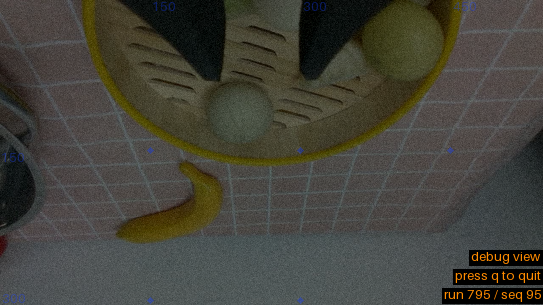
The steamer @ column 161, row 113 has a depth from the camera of 32.5 centimetres.
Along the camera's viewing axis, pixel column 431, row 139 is 40.9 centimetres out.
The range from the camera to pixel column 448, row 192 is 49.6 centimetres.
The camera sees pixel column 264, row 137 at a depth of 37.1 centimetres.
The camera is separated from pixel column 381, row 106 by 32.6 centimetres.
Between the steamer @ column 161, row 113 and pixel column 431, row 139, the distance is 27.8 centimetres.
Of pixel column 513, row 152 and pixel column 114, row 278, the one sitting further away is pixel column 114, row 278.
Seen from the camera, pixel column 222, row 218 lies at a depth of 52.0 centimetres.
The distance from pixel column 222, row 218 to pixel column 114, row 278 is 17.0 centimetres.
